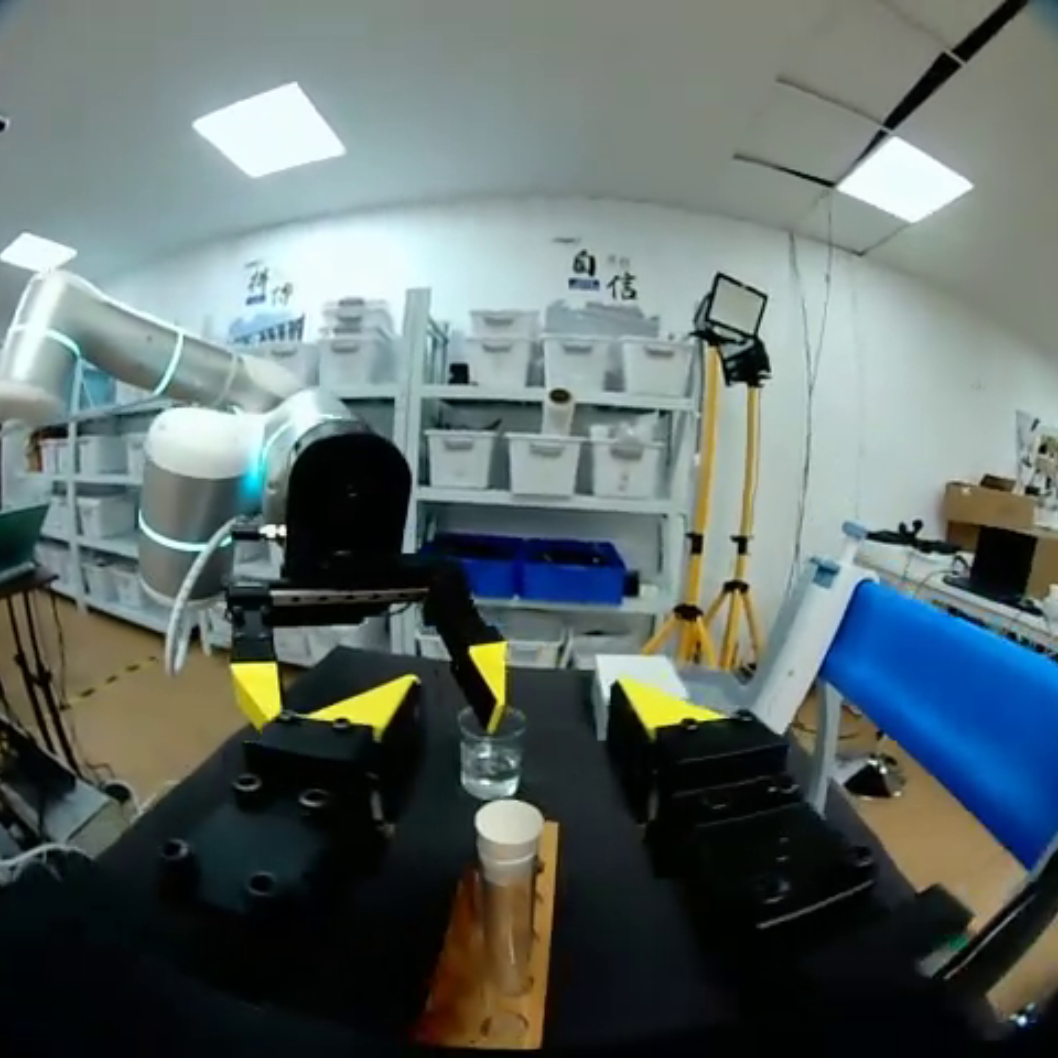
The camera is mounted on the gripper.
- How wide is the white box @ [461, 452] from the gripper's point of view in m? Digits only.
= 0.24
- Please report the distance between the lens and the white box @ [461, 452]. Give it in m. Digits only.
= 1.85
